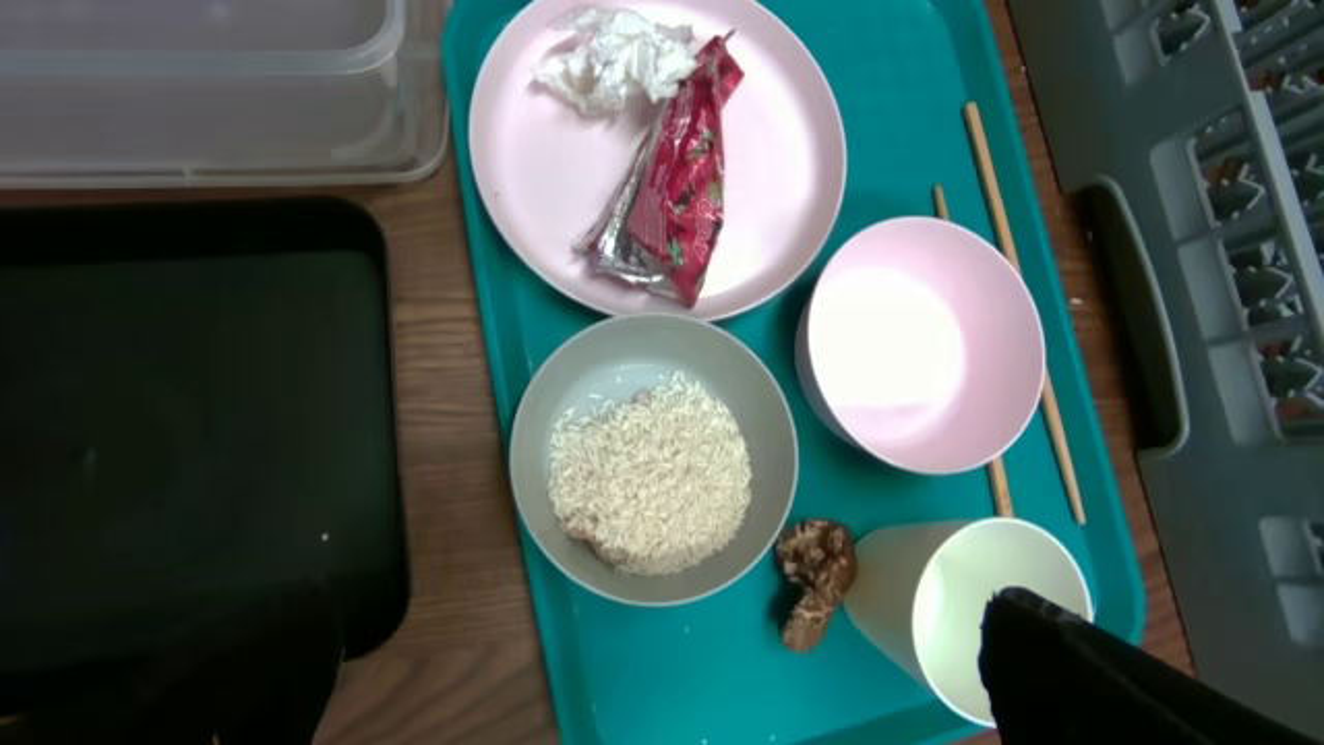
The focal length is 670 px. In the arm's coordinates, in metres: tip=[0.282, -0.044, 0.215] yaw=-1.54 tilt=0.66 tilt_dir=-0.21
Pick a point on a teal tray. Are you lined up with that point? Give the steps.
Teal tray: pixel (669, 675)
Spot straight below the gripper: (573, 534)
Error right in the image: about 0.048 m
Error up in the image: about -0.065 m
Image right, in the arm's axes = (cos(yaw), sin(yaw)) = (cos(-1.54), sin(-1.54)) = (0.031, -1.000)
Image up, in the arm's axes = (-sin(yaw), cos(yaw)) = (1.000, 0.031)
Move = error right * image right + error up * image up = 0.048 * (0.031, -1.000) + (-0.065) * (1.000, 0.031) = (-0.064, -0.050) m
Target = tip + move = (0.282, -0.044) + (-0.064, -0.050) = (0.218, -0.094) m
Length of the move = sqrt((-0.064)^2 + (-0.050)^2) = 0.081 m
Lined up (within 0.02 m)? 0.081 >= 0.02, so no
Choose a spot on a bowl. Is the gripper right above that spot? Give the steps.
Bowl: pixel (627, 352)
Spot straight below the gripper: (573, 534)
Error right in the image: about 0.023 m
Error up in the image: about 0.082 m
Image right, in the arm's axes = (cos(yaw), sin(yaw)) = (cos(-1.54), sin(-1.54)) = (0.031, -1.000)
Image up, in the arm's axes = (-sin(yaw), cos(yaw)) = (1.000, 0.031)
Move = error right * image right + error up * image up = 0.023 * (0.031, -1.000) + 0.082 * (1.000, 0.031) = (0.083, -0.020) m
Target = tip + move = (0.282, -0.044) + (0.083, -0.020) = (0.365, -0.064) m
Length of the move = sqrt(0.083^2 + (-0.020)^2) = 0.085 m
Lined up (within 0.02 m)? 0.085 >= 0.02, so no
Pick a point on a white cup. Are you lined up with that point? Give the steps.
White cup: pixel (903, 617)
Spot straight below the gripper: (573, 534)
Error right in the image: about 0.122 m
Error up in the image: about -0.028 m
Image right, in the arm's axes = (cos(yaw), sin(yaw)) = (cos(-1.54), sin(-1.54)) = (0.031, -1.000)
Image up, in the arm's axes = (-sin(yaw), cos(yaw)) = (1.000, 0.031)
Move = error right * image right + error up * image up = 0.122 * (0.031, -1.000) + (-0.028) * (1.000, 0.031) = (-0.024, -0.123) m
Target = tip + move = (0.282, -0.044) + (-0.024, -0.123) = (0.258, -0.167) m
Length of the move = sqrt((-0.024)^2 + (-0.123)^2) = 0.125 m
Lined up (within 0.02 m)? 0.125 >= 0.02, so no
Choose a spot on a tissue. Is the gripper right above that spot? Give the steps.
Tissue: pixel (627, 58)
Spot straight below the gripper: (573, 534)
Error right in the image: about 0.017 m
Error up in the image: about 0.222 m
Image right, in the arm's axes = (cos(yaw), sin(yaw)) = (cos(-1.54), sin(-1.54)) = (0.031, -1.000)
Image up, in the arm's axes = (-sin(yaw), cos(yaw)) = (1.000, 0.031)
Move = error right * image right + error up * image up = 0.017 * (0.031, -1.000) + 0.222 * (1.000, 0.031) = (0.223, -0.010) m
Target = tip + move = (0.282, -0.044) + (0.223, -0.010) = (0.505, -0.054) m
Length of the move = sqrt(0.223^2 + (-0.010)^2) = 0.223 m
Lined up (within 0.02 m)? 0.223 >= 0.02, so no
